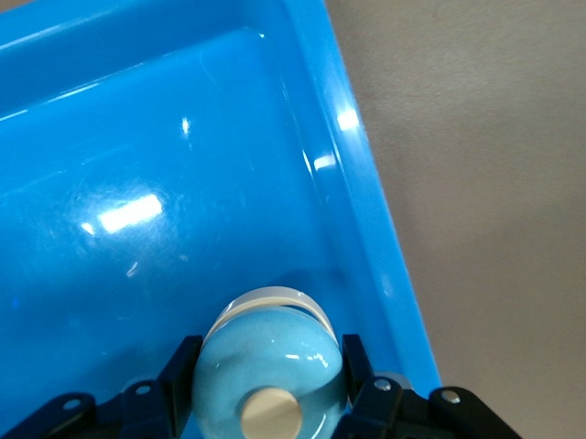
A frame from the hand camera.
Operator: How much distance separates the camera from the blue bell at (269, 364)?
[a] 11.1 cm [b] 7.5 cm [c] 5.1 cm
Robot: a
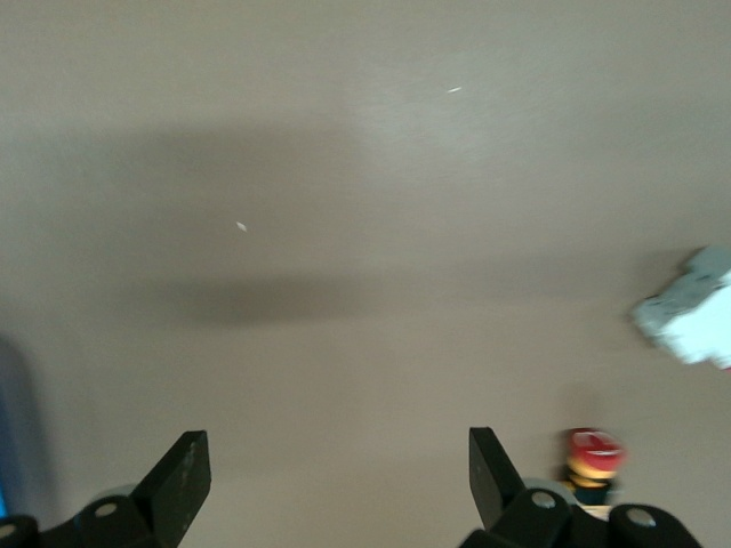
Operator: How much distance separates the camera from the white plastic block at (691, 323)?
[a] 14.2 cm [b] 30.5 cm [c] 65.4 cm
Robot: b
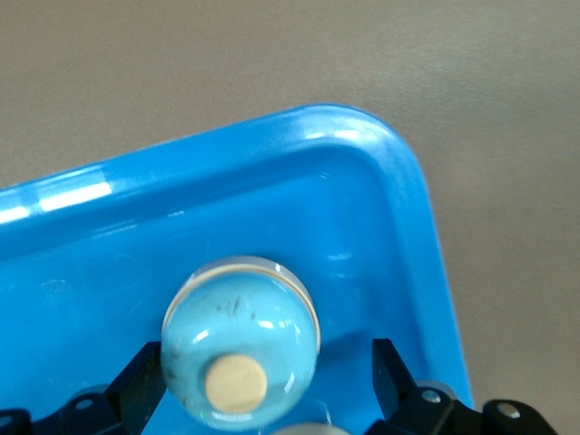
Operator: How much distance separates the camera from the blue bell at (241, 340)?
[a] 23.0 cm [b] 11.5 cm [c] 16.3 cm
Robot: b
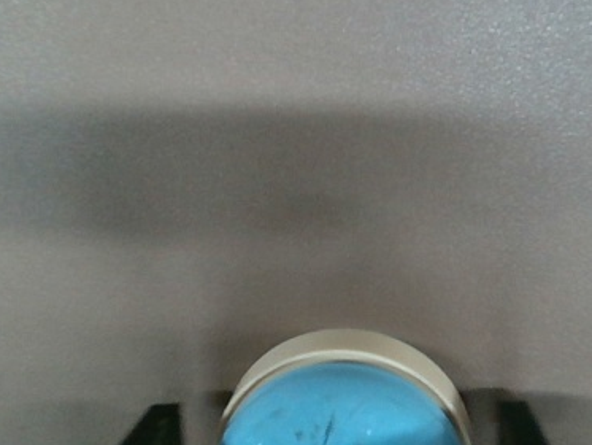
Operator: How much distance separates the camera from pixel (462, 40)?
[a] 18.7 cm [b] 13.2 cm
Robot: b
